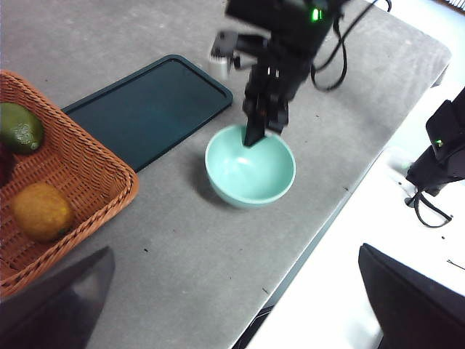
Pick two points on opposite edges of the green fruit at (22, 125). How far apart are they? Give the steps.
Physical span ≈ 6.4 cm
Endpoints: (22, 105), (22, 154)
Apparent span = 154 − 105 = 49 px
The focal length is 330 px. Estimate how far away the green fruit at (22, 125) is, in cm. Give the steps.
Depth = focal length × physical span ÷ apparent span = 330 × 6.4 ÷ 49 = 43.1 cm
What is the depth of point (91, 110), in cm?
52.7
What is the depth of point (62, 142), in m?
0.44
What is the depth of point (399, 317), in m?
0.10
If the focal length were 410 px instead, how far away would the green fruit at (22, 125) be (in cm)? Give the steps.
Depth = focal length × physical span ÷ apparent span = 410 × 6.4 ÷ 49 = 53.6 cm
